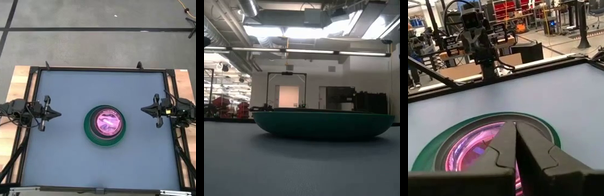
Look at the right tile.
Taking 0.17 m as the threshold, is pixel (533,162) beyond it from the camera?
No.
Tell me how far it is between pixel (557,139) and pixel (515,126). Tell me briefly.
Around 0.244 m.
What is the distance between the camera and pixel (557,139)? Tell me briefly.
That's 0.323 m.
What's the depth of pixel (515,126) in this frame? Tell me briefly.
It's about 0.098 m away.
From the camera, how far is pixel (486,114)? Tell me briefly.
Roughly 0.420 m from the viewpoint.
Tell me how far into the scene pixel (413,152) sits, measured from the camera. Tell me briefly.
Its depth is about 0.434 m.
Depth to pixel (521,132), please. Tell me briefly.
Looks like 0.089 m.
